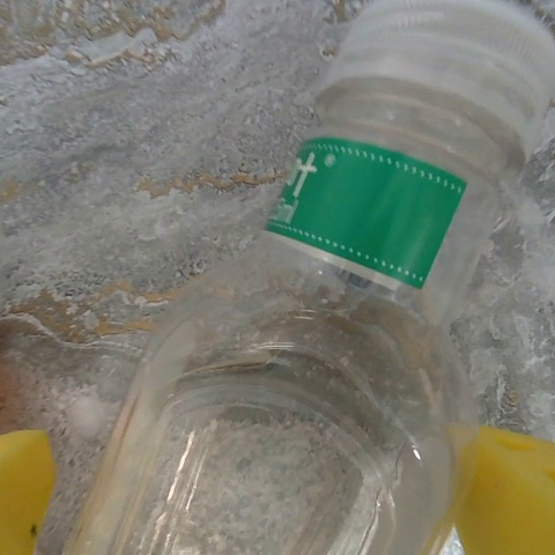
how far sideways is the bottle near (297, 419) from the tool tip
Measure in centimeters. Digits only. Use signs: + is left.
-1.4

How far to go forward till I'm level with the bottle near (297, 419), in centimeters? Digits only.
2.4

